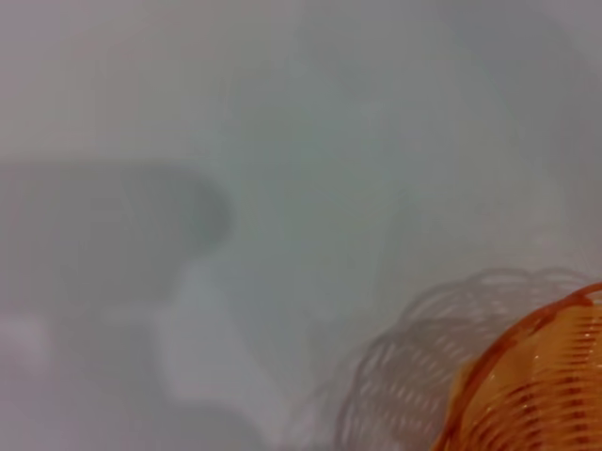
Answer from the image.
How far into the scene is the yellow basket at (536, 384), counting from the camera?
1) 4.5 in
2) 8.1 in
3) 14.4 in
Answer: 2) 8.1 in
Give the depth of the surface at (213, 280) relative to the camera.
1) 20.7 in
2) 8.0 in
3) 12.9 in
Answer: 2) 8.0 in
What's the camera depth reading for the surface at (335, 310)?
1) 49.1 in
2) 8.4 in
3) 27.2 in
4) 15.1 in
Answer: 2) 8.4 in
